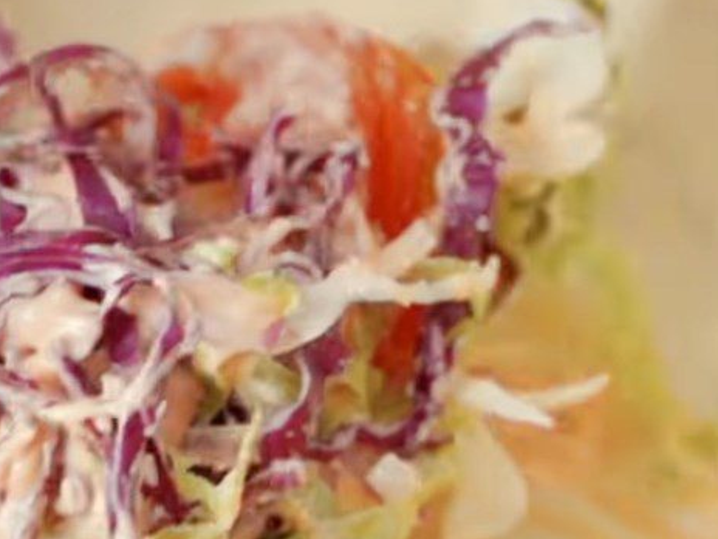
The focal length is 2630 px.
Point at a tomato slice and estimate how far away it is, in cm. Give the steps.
Pixel: (395, 132)
Endpoints: (384, 41), (404, 230)
Size in the image = √((404 − 384)² + (230 − 41)²) = 190 px
Actual size ≈ 2.5 cm
Depth = focal length × actual size ÷ size in the image = 2630 × 2.5 ÷ 190 = 34.6 cm
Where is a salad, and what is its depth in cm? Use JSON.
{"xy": [157, 369], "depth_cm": 29.5}
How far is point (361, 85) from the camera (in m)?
0.34
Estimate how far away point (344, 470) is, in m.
0.32
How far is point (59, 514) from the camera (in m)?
0.30
